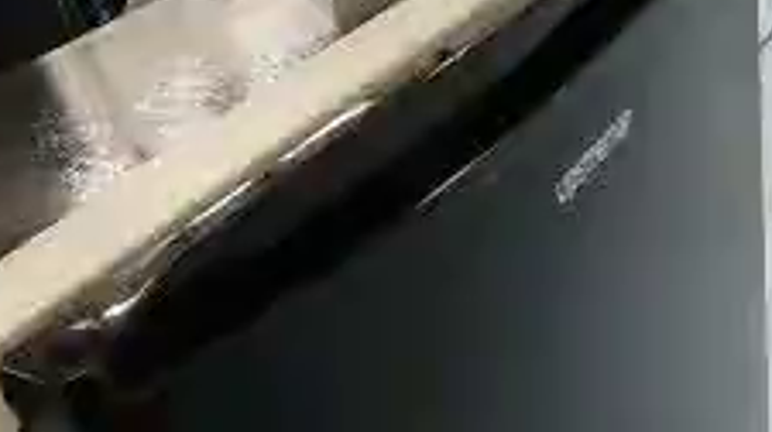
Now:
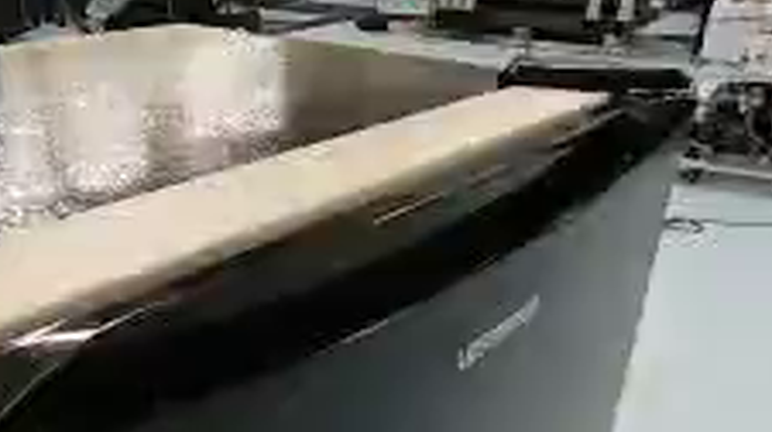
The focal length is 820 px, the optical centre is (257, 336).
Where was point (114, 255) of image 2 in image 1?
[190, 178]
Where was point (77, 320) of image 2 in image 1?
[166, 241]
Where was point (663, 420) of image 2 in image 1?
out of view
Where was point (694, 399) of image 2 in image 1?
out of view
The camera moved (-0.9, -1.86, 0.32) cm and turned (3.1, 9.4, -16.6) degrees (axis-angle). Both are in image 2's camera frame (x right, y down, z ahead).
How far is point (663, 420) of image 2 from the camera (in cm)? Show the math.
Same point in image 1: out of view, so can't triangulate
Depth ≈ 165.8 cm
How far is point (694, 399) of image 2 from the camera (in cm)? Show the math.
Same point in image 1: out of view, so can't triangulate
Depth ≈ 174.0 cm
